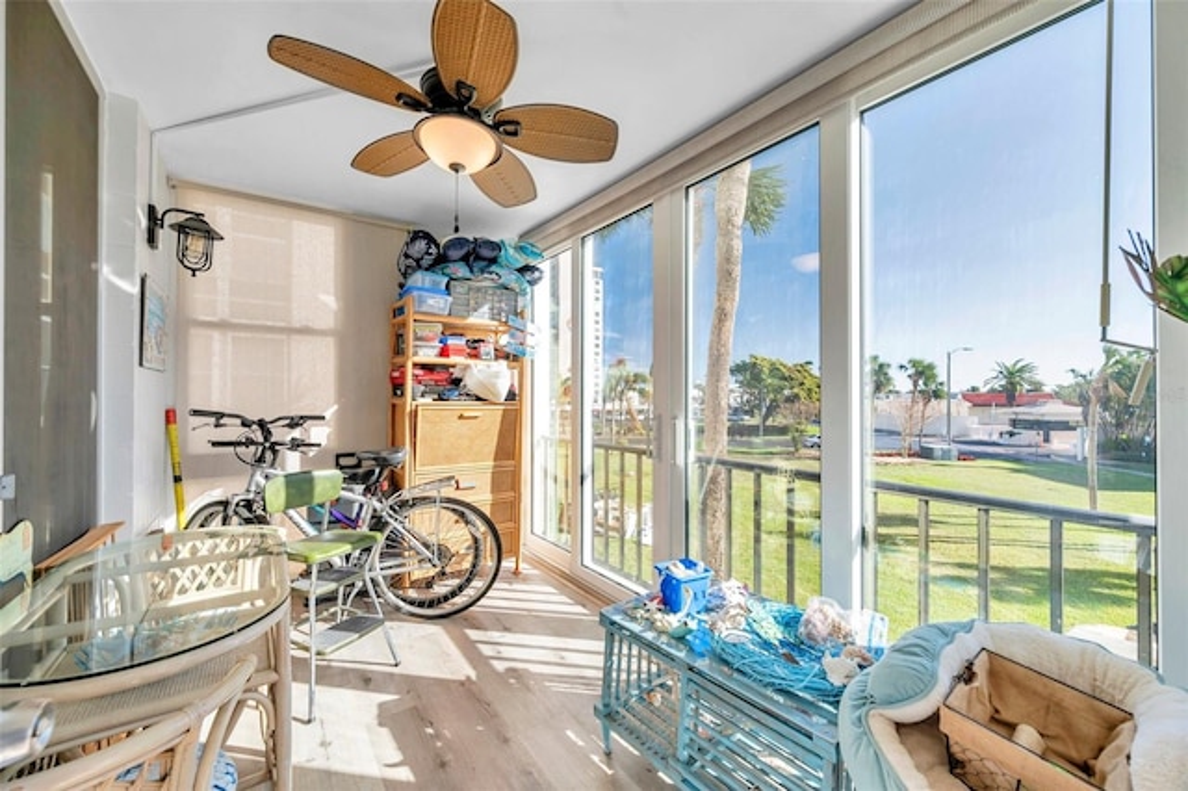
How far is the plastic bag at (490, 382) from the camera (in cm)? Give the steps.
Edges: (462, 382), (512, 382)
True size ≈ 33.9 cm
Apparent size = 512 - 462 = 50 px
Focal length ≈ 500 px
Depth = focal length · true size / apparent size = 500 · 33.9 / 50 = 339.0 cm
